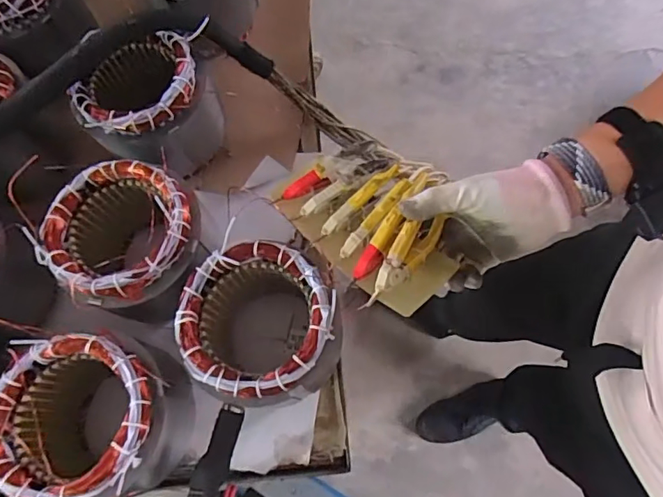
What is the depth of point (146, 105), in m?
0.544
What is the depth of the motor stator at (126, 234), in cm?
56.2
